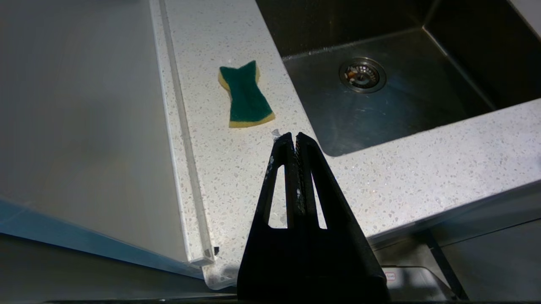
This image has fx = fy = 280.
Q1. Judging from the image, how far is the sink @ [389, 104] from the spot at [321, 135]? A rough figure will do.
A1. around 19 centimeters

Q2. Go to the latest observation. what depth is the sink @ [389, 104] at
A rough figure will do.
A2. around 65 centimeters

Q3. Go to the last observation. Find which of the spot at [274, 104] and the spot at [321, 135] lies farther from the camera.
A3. the spot at [321, 135]

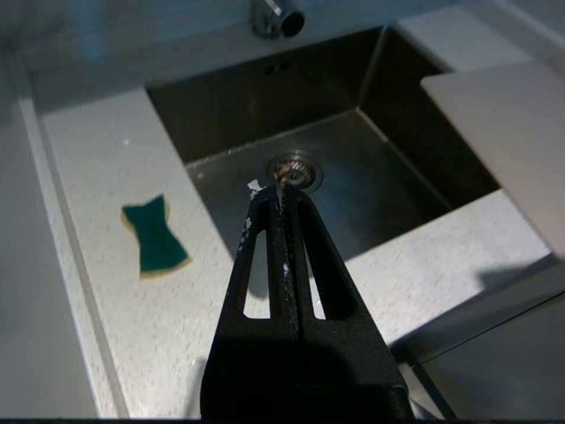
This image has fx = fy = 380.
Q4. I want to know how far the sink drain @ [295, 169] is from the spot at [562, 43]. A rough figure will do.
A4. around 51 centimeters

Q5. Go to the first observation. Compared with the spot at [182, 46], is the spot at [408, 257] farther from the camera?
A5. yes

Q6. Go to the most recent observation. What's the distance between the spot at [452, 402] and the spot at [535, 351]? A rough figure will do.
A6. around 38 centimeters

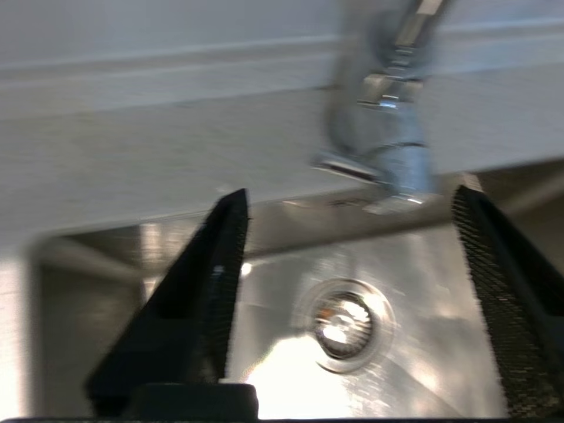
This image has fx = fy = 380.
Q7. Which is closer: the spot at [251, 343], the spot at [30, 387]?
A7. the spot at [30, 387]

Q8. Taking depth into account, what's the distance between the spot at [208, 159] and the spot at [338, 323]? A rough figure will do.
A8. around 30 centimeters

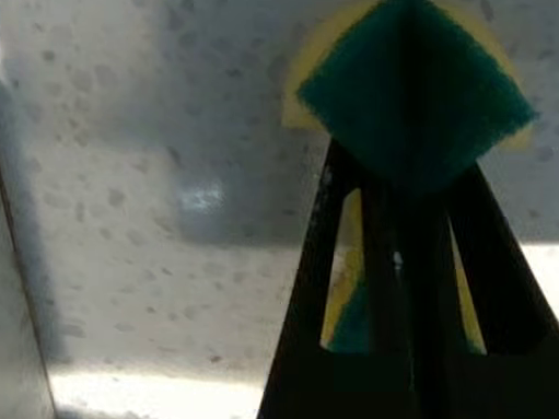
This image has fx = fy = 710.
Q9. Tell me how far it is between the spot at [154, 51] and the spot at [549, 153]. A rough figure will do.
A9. around 8 centimeters

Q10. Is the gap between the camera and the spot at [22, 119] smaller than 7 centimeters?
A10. no

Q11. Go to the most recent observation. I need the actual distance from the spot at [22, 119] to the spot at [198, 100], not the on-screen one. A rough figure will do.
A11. around 4 centimeters

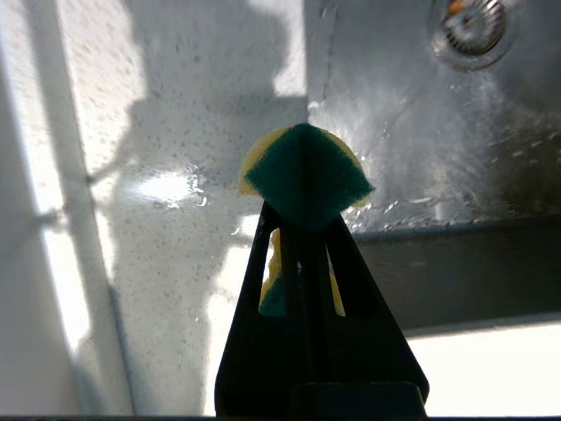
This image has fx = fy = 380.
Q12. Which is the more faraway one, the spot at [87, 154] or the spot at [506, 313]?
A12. the spot at [506, 313]

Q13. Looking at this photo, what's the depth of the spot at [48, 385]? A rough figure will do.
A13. around 22 centimeters

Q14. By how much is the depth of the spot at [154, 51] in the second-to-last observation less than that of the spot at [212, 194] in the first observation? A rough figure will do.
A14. 18 centimeters

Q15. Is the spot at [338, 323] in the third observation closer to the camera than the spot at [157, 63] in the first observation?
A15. no

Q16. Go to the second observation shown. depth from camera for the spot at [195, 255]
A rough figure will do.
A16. around 44 centimeters

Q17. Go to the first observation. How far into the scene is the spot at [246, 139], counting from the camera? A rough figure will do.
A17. around 36 centimeters

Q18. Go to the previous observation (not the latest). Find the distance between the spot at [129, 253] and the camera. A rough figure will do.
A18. around 16 centimeters

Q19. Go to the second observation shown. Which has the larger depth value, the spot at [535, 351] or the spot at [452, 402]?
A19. the spot at [452, 402]

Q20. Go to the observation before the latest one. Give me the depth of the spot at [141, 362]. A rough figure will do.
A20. around 18 centimeters

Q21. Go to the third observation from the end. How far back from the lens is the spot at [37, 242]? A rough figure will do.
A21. around 31 centimeters

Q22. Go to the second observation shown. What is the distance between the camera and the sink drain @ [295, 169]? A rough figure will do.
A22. around 82 centimeters

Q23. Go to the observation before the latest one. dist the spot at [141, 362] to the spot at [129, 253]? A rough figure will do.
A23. around 3 centimeters

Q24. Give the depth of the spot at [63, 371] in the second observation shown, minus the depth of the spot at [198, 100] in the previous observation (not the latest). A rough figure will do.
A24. 13 centimeters

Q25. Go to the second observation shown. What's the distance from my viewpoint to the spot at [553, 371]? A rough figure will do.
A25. around 77 centimeters

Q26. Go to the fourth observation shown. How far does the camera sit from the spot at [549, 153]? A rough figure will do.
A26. around 14 centimeters

